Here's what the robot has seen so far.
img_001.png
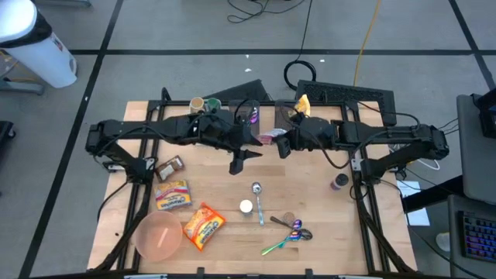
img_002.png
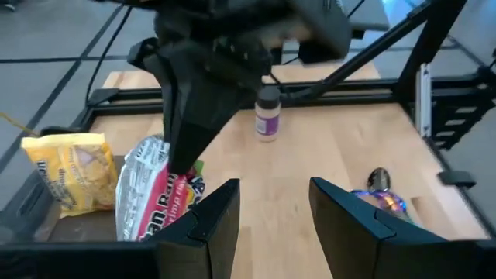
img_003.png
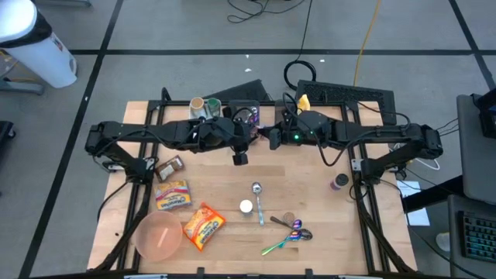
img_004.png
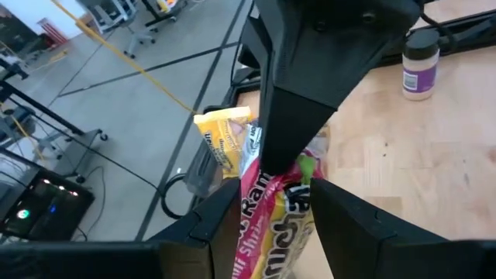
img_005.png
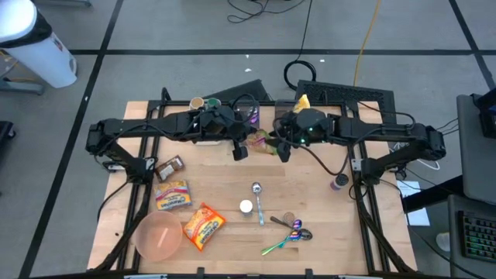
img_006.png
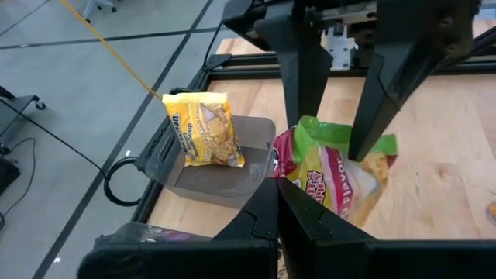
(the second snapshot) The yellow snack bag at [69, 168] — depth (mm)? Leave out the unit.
367
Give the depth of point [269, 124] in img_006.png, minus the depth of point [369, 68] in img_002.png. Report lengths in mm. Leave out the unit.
-271
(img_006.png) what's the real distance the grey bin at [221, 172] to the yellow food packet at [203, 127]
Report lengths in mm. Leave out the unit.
97
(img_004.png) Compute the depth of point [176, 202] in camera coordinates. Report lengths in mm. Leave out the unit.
1664
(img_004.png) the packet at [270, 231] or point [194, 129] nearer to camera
packet at [270, 231]
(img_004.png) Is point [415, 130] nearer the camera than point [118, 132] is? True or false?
true
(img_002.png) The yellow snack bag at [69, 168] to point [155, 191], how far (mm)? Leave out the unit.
301
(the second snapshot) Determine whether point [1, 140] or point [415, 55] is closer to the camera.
point [415, 55]
